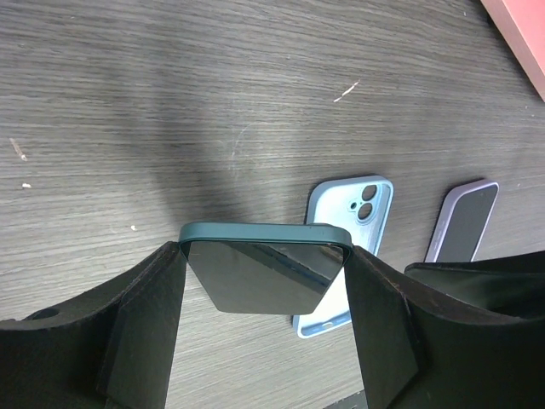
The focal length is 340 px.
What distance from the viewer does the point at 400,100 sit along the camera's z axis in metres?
0.248

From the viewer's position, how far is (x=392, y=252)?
33.4cm

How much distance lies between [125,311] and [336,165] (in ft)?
0.642

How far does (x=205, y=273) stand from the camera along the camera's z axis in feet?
0.549

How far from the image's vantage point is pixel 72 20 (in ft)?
0.458

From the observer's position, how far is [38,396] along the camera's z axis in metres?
0.053

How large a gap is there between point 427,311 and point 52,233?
0.594 feet

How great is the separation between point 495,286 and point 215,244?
0.202 metres

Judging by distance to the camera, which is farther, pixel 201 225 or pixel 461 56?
pixel 461 56

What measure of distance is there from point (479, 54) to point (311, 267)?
240mm

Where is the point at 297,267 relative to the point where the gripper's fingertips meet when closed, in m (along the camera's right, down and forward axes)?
(0.014, 0.010, 0.005)

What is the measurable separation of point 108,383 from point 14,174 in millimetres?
132

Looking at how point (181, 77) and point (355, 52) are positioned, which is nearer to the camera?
point (181, 77)

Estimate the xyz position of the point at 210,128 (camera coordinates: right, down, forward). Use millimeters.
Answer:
(-35, -44, 189)

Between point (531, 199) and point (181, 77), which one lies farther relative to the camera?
point (531, 199)

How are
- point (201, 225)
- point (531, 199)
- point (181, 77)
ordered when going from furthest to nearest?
point (531, 199), point (181, 77), point (201, 225)

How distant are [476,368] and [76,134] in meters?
0.176

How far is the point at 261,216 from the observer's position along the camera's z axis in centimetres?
23.4

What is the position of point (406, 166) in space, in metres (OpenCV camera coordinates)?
(0.114, -0.034, 0.284)

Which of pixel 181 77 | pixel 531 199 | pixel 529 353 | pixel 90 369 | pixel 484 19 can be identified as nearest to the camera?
pixel 529 353

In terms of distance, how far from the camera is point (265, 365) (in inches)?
12.40

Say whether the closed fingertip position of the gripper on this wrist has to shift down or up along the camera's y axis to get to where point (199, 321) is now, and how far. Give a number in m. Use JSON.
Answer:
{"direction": "down", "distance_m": 0.068}

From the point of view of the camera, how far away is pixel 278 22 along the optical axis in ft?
0.591

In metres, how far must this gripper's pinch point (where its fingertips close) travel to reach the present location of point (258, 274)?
0.022

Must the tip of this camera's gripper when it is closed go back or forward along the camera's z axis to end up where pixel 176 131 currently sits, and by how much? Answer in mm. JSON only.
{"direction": "forward", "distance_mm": 31}

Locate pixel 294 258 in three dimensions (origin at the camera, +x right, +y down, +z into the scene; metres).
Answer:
(0.009, 0.022, 0.144)

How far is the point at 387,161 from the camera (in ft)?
0.886
